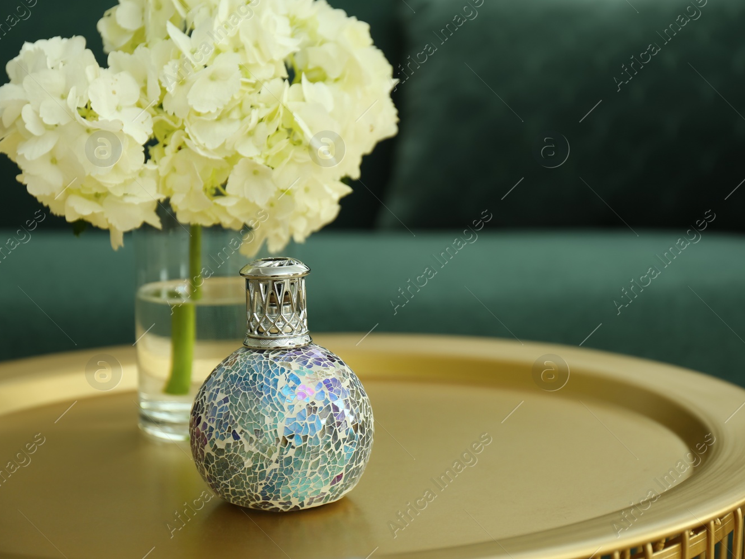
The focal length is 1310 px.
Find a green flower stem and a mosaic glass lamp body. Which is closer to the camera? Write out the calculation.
Green flower stem: pixel (186, 320), depth ≈ 86.4 cm
Mosaic glass lamp body: pixel (280, 405), depth ≈ 70.3 cm
Depths: 70.3 < 86.4
Closer to the camera: mosaic glass lamp body
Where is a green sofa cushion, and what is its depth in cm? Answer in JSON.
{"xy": [629, 91], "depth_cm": 164.7}
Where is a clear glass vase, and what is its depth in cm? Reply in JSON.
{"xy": [184, 317], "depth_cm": 86.4}
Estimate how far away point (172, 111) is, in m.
0.79
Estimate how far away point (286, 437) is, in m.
0.70
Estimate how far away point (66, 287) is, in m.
1.35
